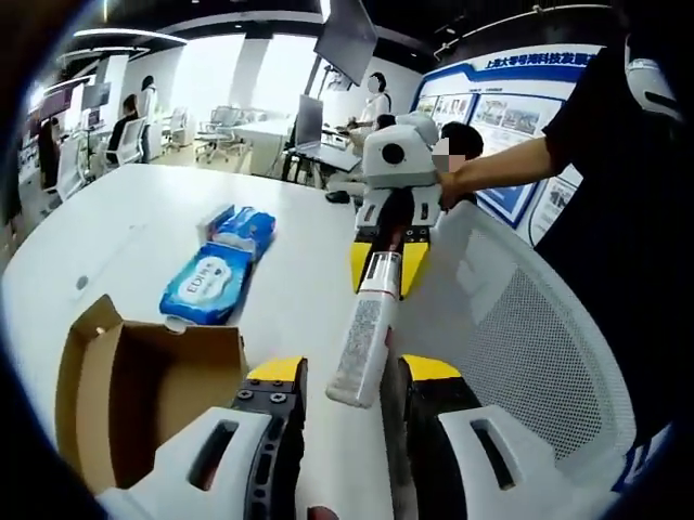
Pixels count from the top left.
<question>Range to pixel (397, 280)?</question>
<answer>About 0.180 meters.</answer>
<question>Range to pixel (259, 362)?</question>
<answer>About 0.271 meters.</answer>
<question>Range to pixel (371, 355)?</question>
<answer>About 0.143 meters.</answer>
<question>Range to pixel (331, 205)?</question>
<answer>About 0.753 meters.</answer>
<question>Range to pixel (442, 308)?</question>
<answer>About 0.317 meters.</answer>
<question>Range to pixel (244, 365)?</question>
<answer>About 0.212 meters.</answer>
